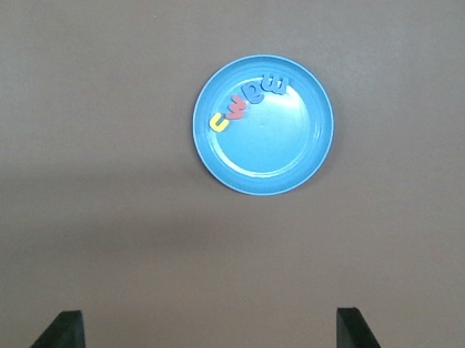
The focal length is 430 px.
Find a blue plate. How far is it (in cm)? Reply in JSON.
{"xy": [263, 118], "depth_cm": 61.9}
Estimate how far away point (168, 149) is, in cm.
63.1
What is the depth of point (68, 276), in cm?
65.5
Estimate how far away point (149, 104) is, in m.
0.625
